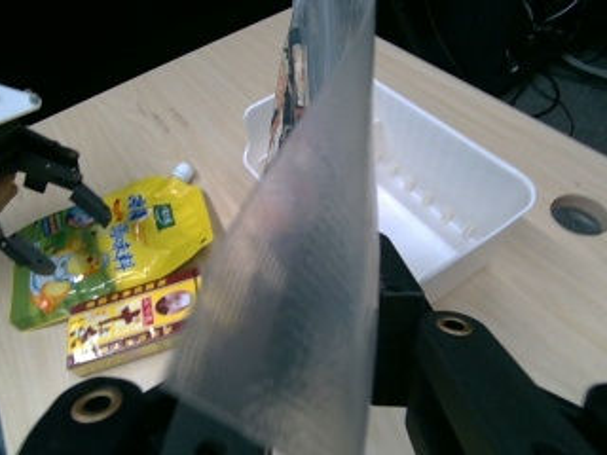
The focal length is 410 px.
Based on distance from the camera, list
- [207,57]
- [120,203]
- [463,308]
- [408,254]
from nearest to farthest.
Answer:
[463,308] < [408,254] < [120,203] < [207,57]

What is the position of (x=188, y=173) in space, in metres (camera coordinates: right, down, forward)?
(-0.129, -0.061, 0.455)

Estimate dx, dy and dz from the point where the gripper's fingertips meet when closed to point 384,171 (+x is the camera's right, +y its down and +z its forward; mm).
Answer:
(81, -65, 324)

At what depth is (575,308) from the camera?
1.119ft

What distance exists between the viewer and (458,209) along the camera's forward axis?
375mm

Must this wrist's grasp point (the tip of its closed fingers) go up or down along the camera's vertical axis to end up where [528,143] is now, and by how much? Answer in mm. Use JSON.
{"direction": "up", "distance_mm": 98}

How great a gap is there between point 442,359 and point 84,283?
379 mm

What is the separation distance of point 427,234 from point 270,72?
0.339 meters

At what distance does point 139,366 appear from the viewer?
33.8 centimetres

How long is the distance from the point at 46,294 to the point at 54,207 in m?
0.140

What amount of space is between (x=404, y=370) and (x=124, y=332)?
31.0cm

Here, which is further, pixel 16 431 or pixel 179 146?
pixel 179 146

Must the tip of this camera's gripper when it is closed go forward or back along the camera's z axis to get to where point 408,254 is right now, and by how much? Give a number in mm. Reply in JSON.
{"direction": "forward", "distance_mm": 272}

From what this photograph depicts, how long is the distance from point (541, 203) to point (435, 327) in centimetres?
39.6

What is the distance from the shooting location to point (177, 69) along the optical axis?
61.5 centimetres

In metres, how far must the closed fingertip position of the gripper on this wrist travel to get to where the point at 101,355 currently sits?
0.284

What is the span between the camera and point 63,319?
1.215ft

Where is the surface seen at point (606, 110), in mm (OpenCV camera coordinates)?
(994, -385, 1407)

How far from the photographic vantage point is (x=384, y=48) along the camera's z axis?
1.954 feet

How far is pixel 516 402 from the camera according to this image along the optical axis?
0.053m

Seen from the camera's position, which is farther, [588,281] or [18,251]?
[588,281]

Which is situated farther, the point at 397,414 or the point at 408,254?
the point at 408,254

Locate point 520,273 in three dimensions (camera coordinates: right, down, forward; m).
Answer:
(0.186, 0.040, 0.363)

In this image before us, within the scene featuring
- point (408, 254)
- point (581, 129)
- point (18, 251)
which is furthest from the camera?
point (581, 129)

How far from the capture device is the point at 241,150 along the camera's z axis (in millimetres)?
491

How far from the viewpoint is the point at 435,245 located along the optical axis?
15.27 inches
